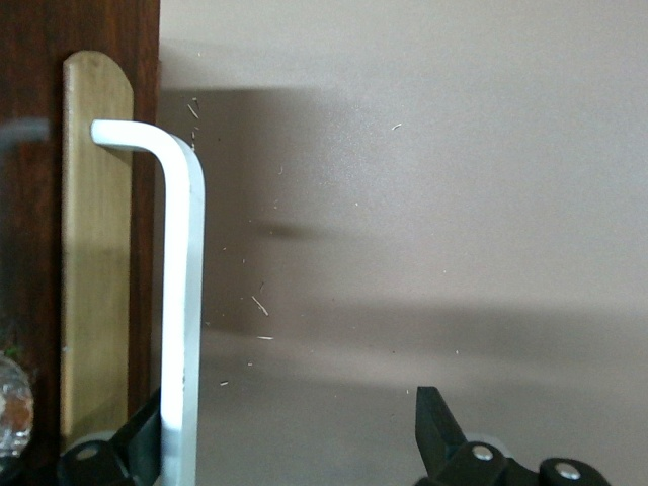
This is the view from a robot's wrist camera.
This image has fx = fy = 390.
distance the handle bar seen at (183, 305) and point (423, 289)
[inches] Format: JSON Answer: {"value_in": 6.9}
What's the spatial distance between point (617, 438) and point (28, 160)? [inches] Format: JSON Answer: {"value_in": 12.9}
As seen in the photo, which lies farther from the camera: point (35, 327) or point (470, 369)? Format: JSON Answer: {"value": "point (470, 369)"}
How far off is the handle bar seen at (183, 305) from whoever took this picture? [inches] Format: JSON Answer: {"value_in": 4.5}
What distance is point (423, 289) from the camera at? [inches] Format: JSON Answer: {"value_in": 10.0}
